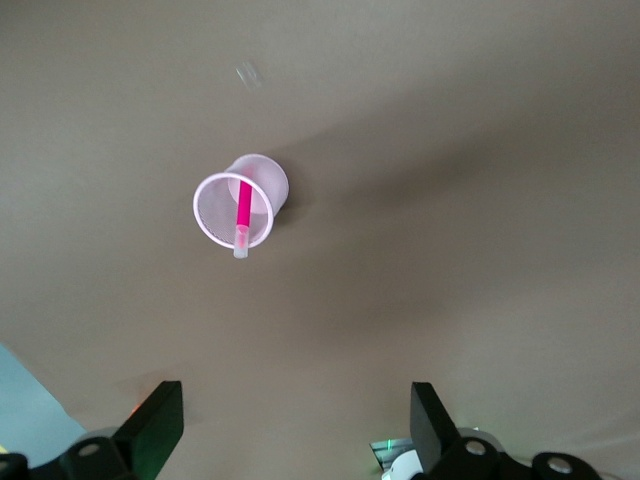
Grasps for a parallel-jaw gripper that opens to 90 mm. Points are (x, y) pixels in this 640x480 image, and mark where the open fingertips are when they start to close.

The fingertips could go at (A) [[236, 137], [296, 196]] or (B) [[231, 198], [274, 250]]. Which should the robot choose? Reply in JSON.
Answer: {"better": "B", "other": "slips"}

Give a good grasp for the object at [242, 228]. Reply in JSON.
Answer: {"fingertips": [[230, 157], [286, 216]]}

